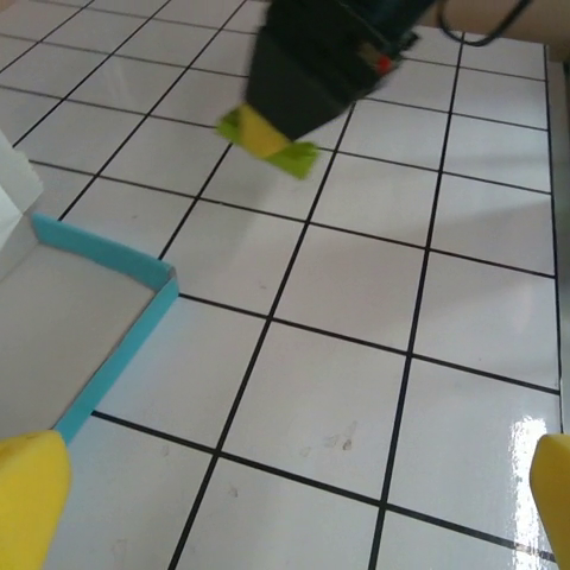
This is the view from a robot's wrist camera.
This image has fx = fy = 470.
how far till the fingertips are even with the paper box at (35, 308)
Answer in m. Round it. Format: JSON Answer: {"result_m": 0.23}
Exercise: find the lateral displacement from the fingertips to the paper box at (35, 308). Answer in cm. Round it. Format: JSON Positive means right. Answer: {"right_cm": -19}
